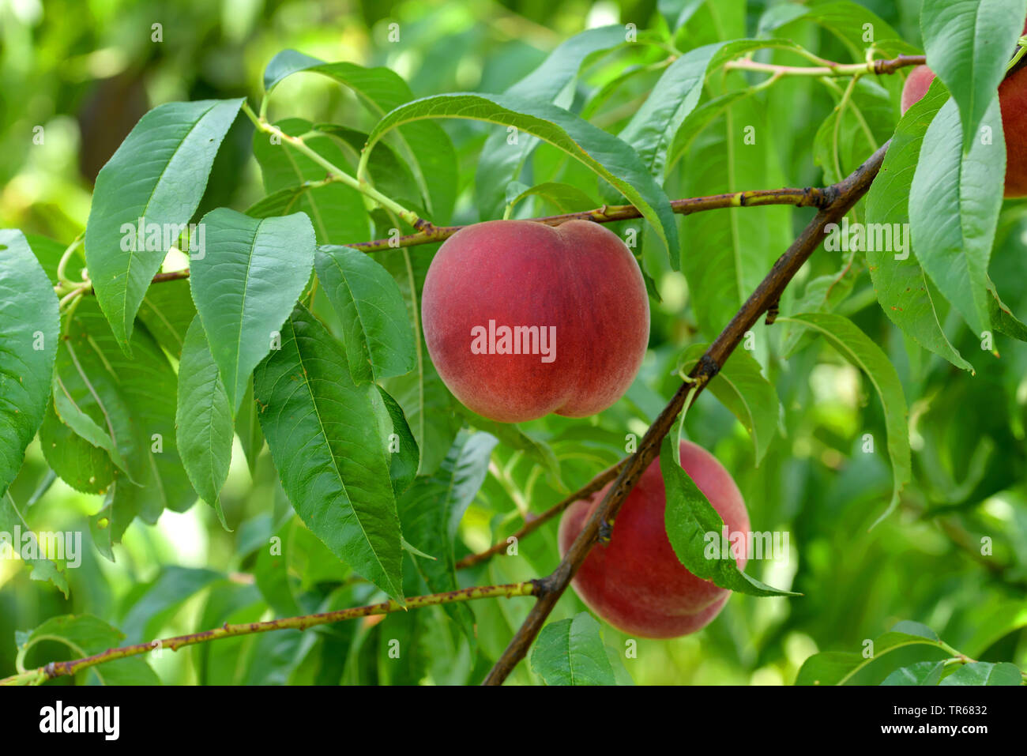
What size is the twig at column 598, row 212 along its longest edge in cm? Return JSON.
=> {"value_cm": 23.8}
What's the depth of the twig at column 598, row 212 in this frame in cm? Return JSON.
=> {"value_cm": 49.0}
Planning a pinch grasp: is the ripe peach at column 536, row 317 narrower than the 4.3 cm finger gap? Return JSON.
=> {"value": false}
